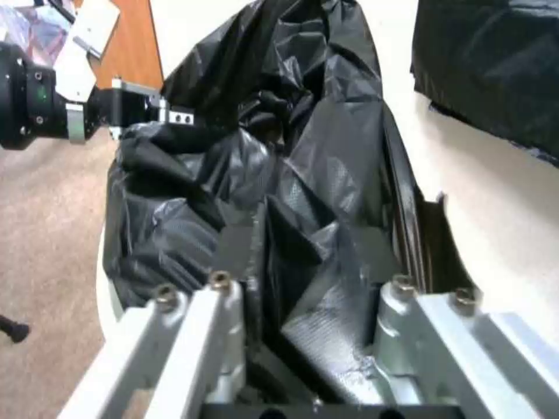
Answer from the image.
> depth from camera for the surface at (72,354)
Somewhere near 25.4 in.
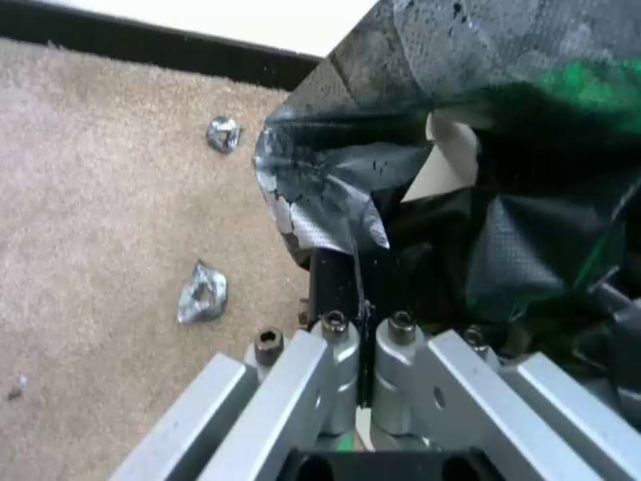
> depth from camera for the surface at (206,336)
Somewhere near 13.9 in.
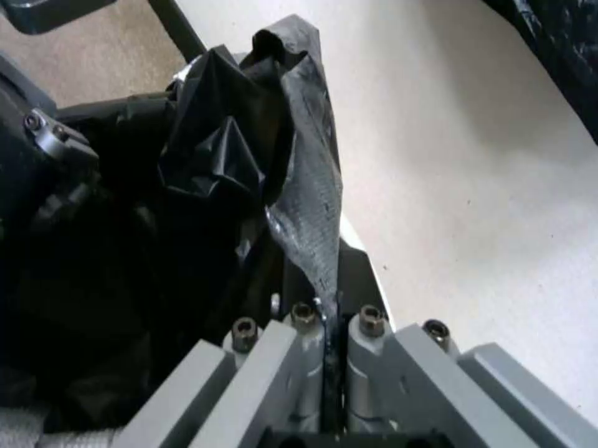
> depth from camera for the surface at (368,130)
Somewhere near 16.7 in.
